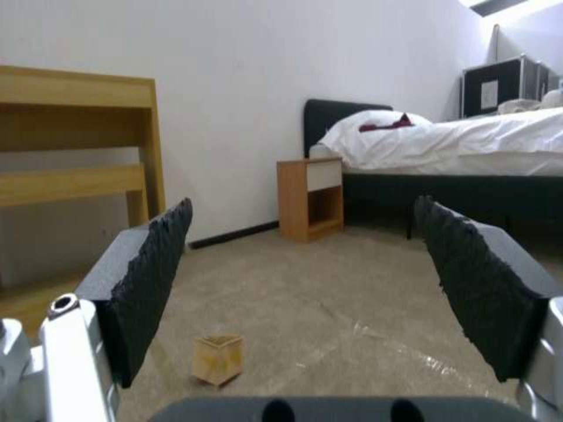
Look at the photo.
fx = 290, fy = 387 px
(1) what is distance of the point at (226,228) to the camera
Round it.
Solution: The point at (226,228) sits about 221 cm away.
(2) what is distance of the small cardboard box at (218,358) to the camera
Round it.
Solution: The small cardboard box at (218,358) sits about 81 cm away.
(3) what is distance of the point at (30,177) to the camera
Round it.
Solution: The point at (30,177) sits about 113 cm away.
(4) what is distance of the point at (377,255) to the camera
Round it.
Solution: The point at (377,255) sits about 167 cm away.
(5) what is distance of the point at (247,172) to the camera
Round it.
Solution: The point at (247,172) sits about 231 cm away.
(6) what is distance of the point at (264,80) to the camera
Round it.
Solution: The point at (264,80) sits about 235 cm away.
